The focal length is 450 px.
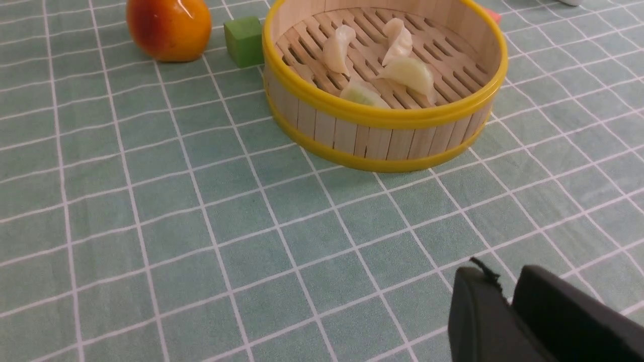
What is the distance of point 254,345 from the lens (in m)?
0.291

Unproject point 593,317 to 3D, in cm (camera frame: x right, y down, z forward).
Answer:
(5.5, 2.6, 9.3)

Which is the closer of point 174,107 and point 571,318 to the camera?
point 571,318

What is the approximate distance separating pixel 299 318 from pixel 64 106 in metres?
0.297

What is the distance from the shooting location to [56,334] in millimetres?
288

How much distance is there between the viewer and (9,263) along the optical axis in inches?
12.44

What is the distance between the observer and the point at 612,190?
0.403 metres

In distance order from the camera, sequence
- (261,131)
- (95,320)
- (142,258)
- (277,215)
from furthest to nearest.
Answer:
(261,131)
(277,215)
(142,258)
(95,320)

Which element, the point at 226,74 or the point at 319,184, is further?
the point at 226,74

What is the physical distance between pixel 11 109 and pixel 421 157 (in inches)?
14.54

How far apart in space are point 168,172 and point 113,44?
19.9cm

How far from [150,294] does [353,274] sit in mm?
140

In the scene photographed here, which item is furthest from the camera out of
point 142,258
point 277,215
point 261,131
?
point 261,131

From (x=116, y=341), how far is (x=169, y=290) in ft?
0.144

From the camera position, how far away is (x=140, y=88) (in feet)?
1.446

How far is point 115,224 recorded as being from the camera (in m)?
0.341

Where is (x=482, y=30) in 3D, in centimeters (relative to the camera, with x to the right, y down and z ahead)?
(15.1, -15.0, 43.8)

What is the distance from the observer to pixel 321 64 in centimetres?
43.4

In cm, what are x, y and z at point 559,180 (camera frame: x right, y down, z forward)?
(20.8, -0.6, 40.6)

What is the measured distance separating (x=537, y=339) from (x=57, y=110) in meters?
0.440

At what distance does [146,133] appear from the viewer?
40.3 cm

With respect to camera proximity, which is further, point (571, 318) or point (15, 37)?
point (15, 37)

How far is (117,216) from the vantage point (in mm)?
346
